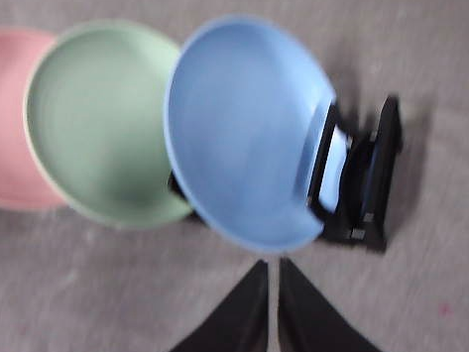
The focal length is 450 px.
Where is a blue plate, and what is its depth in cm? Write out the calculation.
Position in the image: (249, 98)
Opposite edges: (236, 241), (257, 19)
Apparent size = √((257 − 236)² + (241 − 19)²) = 223 px
Actual size ≈ 18.6 cm
Depth = focal length × actual size ÷ apparent size = 450 × 18.6 ÷ 223 = 37.5 cm
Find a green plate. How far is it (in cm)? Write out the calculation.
Position in the image: (92, 106)
Opposite edges: (97, 22), (111, 223)
Apparent size = √((111 − 97)² + (223 − 22)²) = 201 px
Actual size ≈ 18.3 cm
Depth = focal length × actual size ÷ apparent size = 450 × 18.3 ÷ 201 = 41.0 cm
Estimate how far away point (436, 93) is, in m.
0.456
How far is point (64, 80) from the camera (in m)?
0.394
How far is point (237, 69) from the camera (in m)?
0.388
